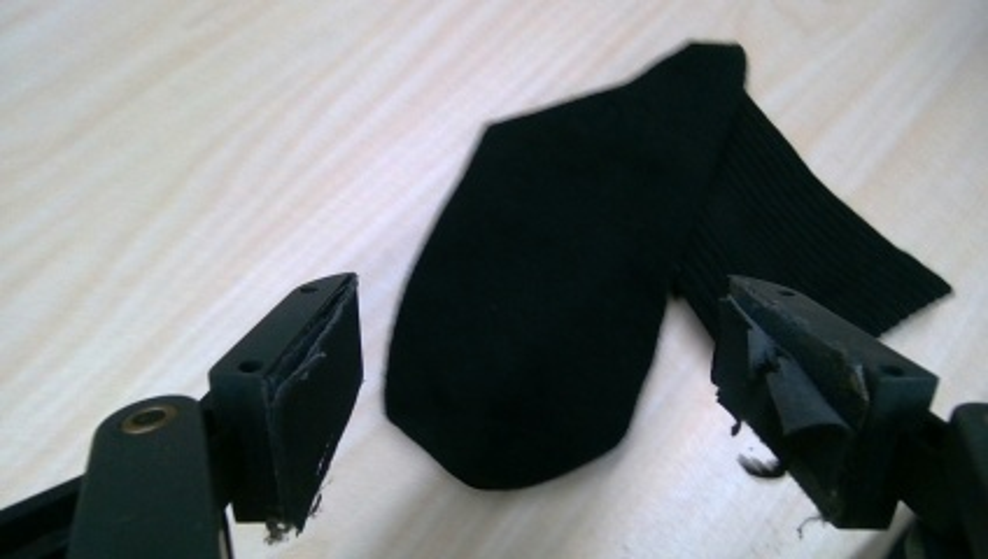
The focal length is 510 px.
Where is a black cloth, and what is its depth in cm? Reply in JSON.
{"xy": [590, 220], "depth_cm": 17.6}
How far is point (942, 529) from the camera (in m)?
0.060
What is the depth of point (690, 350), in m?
0.161
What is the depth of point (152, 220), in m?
0.177
